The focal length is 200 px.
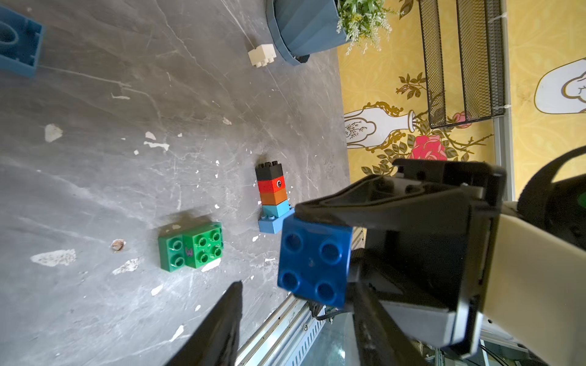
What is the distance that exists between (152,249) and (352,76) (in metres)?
0.745

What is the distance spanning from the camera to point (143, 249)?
0.657 feet

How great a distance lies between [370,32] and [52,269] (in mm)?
490

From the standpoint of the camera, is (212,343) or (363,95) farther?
(363,95)

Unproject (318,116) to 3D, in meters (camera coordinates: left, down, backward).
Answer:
(-0.064, -0.152, -0.537)

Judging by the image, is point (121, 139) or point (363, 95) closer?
point (121, 139)

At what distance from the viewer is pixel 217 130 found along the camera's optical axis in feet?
0.916

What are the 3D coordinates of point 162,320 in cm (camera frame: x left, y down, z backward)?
(13.6, 13.7, -21.0)

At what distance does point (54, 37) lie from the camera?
0.526 feet

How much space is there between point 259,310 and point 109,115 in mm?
305

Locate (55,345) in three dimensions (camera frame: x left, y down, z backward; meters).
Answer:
(0.177, 0.117, -0.152)

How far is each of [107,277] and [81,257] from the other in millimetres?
26

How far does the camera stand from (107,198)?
0.591ft

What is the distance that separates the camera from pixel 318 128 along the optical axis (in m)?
0.533

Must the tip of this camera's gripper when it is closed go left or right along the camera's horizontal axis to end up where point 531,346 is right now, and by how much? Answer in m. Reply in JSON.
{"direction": "right", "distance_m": 0.098}

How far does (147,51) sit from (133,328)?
25.7 centimetres

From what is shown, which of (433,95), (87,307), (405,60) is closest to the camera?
(87,307)

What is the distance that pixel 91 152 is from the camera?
0.570 feet

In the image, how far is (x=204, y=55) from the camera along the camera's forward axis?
0.269 metres

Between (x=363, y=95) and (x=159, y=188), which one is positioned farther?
(x=363, y=95)

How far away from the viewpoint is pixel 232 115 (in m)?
0.302

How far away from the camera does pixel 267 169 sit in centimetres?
31.9

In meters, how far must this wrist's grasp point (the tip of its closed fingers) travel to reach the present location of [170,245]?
0.164

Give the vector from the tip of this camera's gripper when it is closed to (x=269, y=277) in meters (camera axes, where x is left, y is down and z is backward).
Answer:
(0.042, 0.107, -0.250)

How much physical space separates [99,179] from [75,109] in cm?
5.5

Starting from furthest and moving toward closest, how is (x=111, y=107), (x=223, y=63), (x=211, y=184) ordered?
(x=223, y=63) > (x=211, y=184) > (x=111, y=107)

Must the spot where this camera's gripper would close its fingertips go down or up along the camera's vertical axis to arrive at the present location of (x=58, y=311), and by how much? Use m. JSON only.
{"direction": "down", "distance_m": 0.044}
